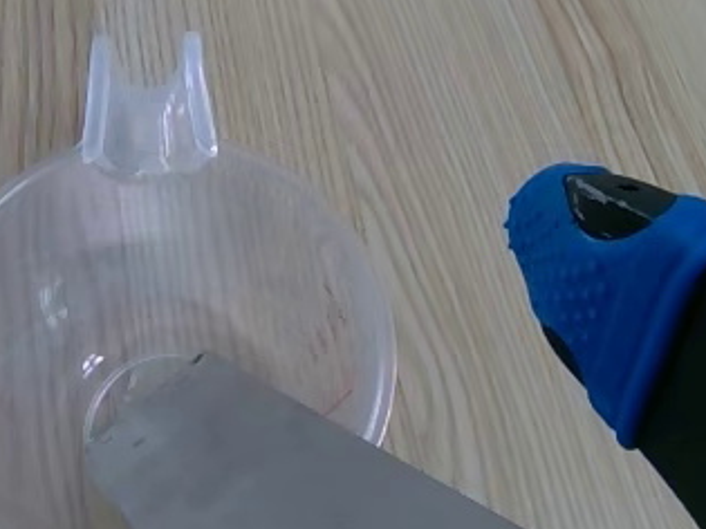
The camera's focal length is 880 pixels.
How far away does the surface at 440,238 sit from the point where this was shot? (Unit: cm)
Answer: 29.0
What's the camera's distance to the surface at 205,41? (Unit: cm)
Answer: 30.2
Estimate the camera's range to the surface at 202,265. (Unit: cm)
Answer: 27.3
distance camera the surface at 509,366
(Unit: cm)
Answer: 27.8
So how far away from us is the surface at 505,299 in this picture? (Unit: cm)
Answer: 28.6
